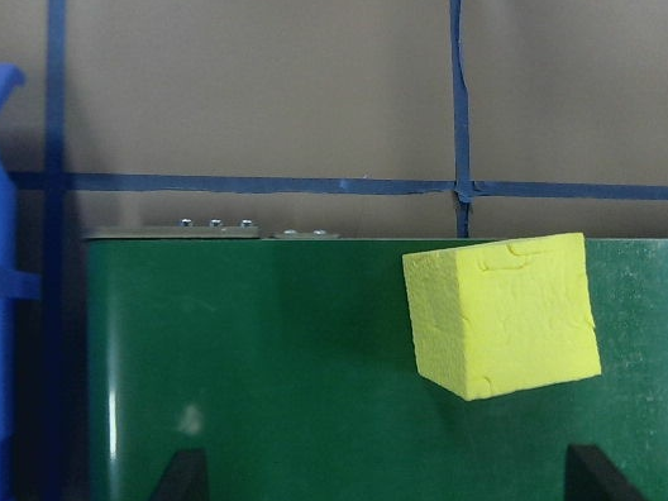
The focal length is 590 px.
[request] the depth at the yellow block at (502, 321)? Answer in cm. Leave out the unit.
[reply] 21.7
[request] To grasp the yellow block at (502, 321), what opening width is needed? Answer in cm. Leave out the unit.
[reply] 5.4
